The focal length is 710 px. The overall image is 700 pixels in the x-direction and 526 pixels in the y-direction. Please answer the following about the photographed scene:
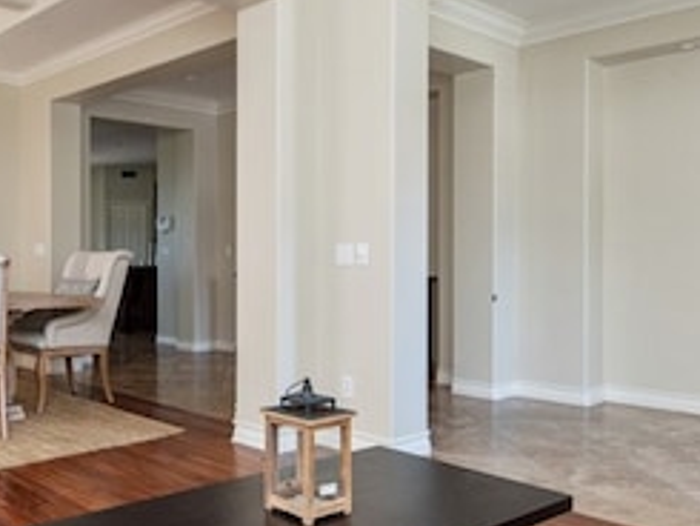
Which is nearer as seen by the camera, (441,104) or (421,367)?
(421,367)

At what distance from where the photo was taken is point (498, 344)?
5659mm

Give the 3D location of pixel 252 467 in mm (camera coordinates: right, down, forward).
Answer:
(-508, 991, 3447)

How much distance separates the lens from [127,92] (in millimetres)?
6369

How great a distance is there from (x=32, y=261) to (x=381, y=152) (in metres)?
3.77

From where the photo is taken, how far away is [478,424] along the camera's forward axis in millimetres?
4701

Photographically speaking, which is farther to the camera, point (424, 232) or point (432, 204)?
point (432, 204)

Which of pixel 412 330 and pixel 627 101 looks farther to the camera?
pixel 627 101

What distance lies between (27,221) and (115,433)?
2976 mm

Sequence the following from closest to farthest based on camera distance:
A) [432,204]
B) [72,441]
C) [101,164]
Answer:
[72,441] < [432,204] < [101,164]

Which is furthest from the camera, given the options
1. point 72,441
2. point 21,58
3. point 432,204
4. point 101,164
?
point 101,164

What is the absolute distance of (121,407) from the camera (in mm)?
4622

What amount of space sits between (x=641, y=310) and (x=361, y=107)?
2.80 m

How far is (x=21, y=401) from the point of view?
14.9ft

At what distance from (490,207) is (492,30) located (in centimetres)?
125

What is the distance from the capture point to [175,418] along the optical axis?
4.36 meters

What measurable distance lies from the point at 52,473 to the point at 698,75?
4742mm

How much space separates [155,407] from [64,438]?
3.36ft

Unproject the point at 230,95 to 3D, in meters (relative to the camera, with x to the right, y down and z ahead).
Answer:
(-1.30, -1.73, 7.24)

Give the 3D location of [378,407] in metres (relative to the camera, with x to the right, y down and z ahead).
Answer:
(0.09, 0.73, 3.75)

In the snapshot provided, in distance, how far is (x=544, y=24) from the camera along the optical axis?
5.53m

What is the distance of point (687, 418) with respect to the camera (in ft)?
17.1

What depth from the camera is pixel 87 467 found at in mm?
3225
